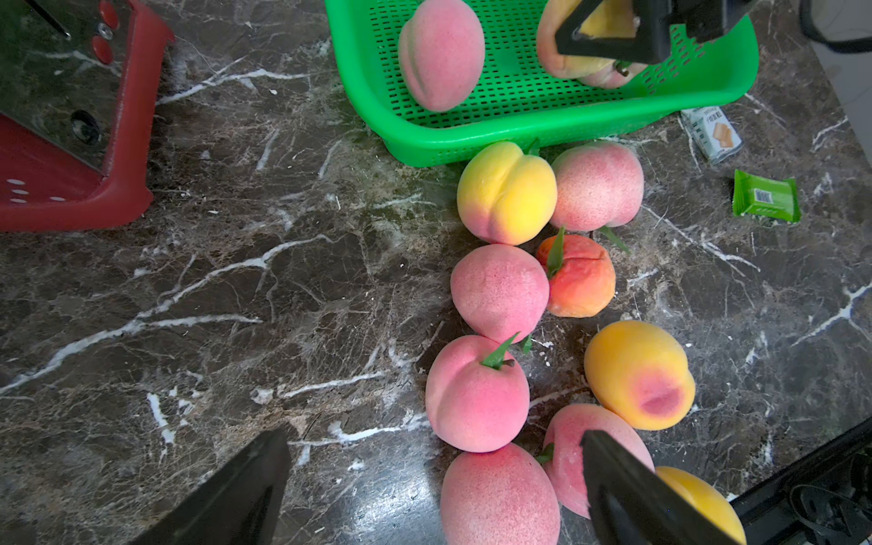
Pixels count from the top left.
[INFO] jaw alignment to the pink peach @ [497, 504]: Right 4.2 cm / down 12.8 cm
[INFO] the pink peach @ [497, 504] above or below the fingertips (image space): Below
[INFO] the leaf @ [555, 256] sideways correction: Right 10.2 cm
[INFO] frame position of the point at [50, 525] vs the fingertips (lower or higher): Lower
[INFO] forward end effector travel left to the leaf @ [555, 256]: 17.0 cm
